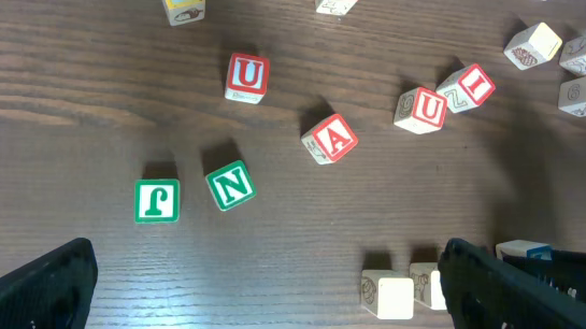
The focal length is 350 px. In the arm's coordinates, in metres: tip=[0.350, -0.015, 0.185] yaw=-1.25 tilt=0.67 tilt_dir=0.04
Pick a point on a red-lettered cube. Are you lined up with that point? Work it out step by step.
Red-lettered cube: pixel (330, 140)
Where the gripper would land, going straight down: (212, 219)
Offset right in the picture ≈ 0.089 m
Offset up in the picture ≈ 0.063 m
Picture right, in the arm's axes = (cos(yaw), sin(yaw)) = (cos(-1.25), sin(-1.25)) = (0.315, -0.949)
Picture up, in the arm's axes = (-sin(yaw), cos(yaw)) = (0.949, 0.315)
Move = offset right · picture right + offset up · picture up = 0.089 · (0.315, -0.949) + 0.063 · (0.949, 0.315) = (0.088, -0.065) m
New position = tip + move = (0.350, -0.015) + (0.088, -0.065) = (0.438, -0.080) m
Distance to move = √(0.088² + (-0.065)²) = 0.109 m
Lined up (within 0.02 m)? 0.109 ≥ 0.02, so no
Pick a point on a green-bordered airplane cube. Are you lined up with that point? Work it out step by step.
Green-bordered airplane cube: pixel (230, 183)
Where the gripper would land, going straight down: (212, 219)
Offset right in the picture ≈ 0.010 m
Offset up in the picture ≈ 0.027 m
Picture right, in the arm's axes = (cos(yaw), sin(yaw)) = (cos(-1.25), sin(-1.25)) = (0.315, -0.949)
Picture up, in the arm's axes = (-sin(yaw), cos(yaw)) = (0.949, 0.315)
Move = offset right · picture right + offset up · picture up = 0.010 · (0.315, -0.949) + 0.027 · (0.949, 0.315) = (0.029, -0.001) m
New position = tip + move = (0.350, -0.015) + (0.029, -0.001) = (0.379, -0.016) m
Distance to move = √(0.029² + (-0.001)²) = 0.029 m
Lined up (within 0.02 m)? 0.029 ≥ 0.02, so no
